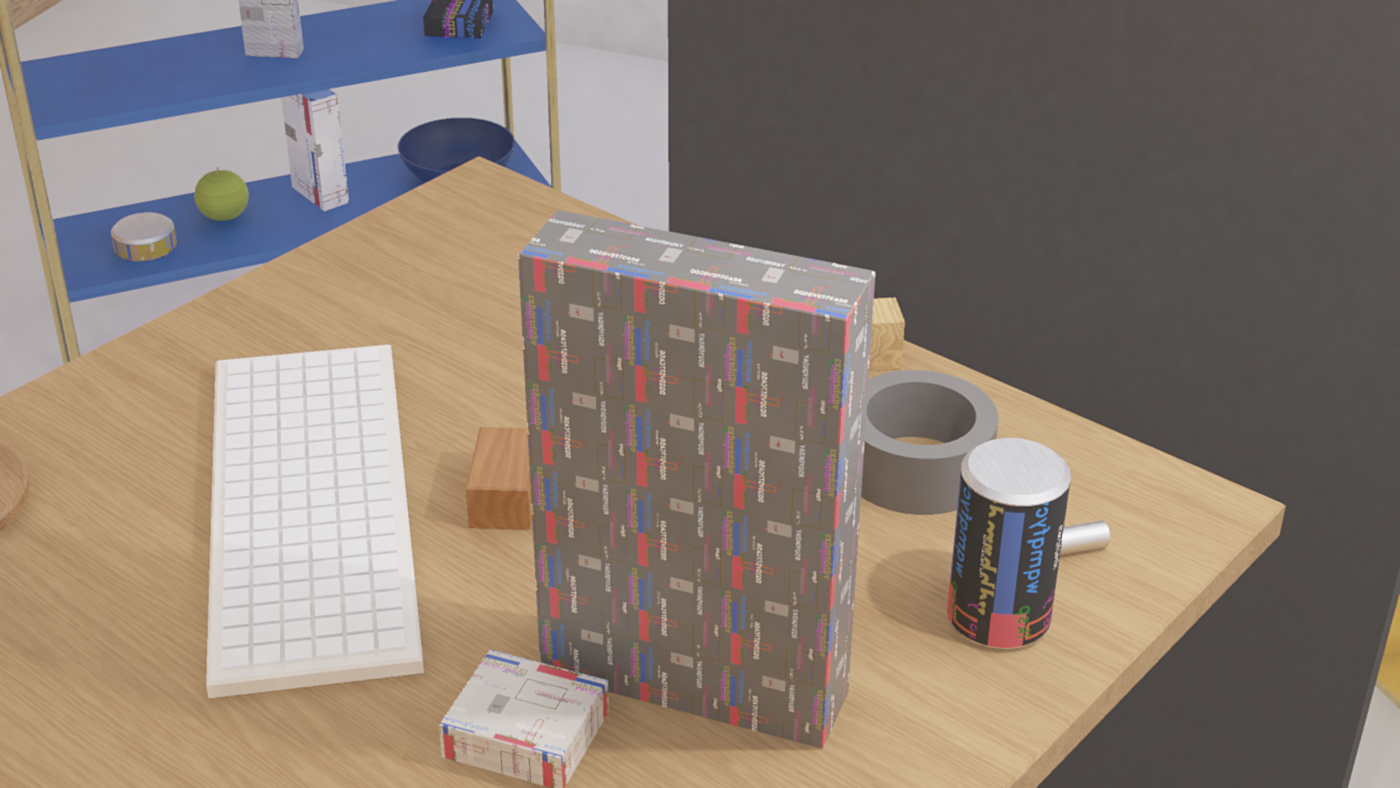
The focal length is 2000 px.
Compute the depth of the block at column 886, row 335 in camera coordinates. 150 cm
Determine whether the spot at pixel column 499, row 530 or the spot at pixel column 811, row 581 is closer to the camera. The spot at pixel column 811, row 581
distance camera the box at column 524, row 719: 117 cm
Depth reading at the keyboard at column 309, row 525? 133 cm
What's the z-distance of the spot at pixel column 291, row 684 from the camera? 122 cm
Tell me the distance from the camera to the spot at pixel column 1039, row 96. 170 cm
